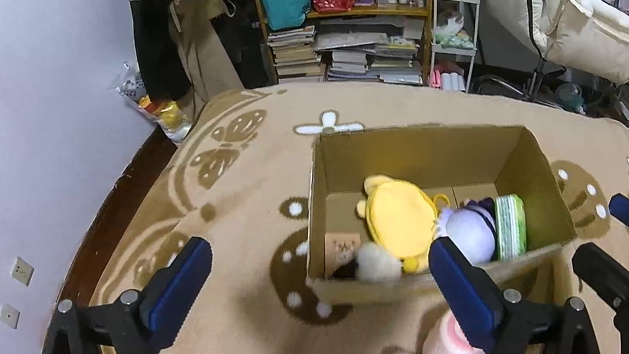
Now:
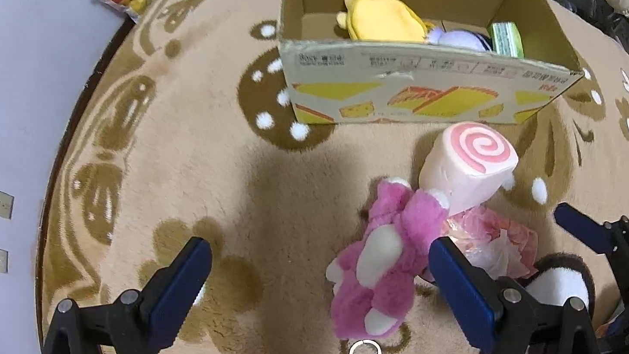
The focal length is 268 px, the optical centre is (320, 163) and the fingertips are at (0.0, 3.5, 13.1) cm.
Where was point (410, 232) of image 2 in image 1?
out of view
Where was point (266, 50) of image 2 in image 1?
[294, 231]
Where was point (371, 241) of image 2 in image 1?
out of view
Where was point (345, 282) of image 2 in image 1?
out of view
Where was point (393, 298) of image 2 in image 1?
out of view
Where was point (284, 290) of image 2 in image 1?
out of view
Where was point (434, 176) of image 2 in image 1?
[431, 353]
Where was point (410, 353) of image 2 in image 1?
out of view
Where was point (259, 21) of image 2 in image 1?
[287, 197]
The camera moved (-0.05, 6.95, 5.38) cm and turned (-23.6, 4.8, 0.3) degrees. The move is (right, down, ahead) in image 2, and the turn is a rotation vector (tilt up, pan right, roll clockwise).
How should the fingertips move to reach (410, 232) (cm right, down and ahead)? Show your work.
Match in image 1: out of view, so can't triangulate
Depth by eye: about 15.0 cm
Right of the camera: about 5.3 cm
Down from the camera: about 4.1 cm
From the fingertips = (right, down, depth) - fingertips = (5.3, 4.1, 15.0) - (0.0, 3.5, 13.1) = (5.3, 0.6, 1.9) cm
Between the fingers? no
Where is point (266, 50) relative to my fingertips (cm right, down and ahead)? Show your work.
Match in image 1: (294, 231)
Lens distortion: too large to triangulate
Depth by eye: about 26.2 cm
Right of the camera: about -5.8 cm
Down from the camera: about -12.0 cm
From the fingertips = (right, down, depth) - fingertips = (-5.8, -12.0, 26.2) - (0.0, 3.5, 13.1) = (-5.8, -15.5, 13.1) cm
Between the fingers? no
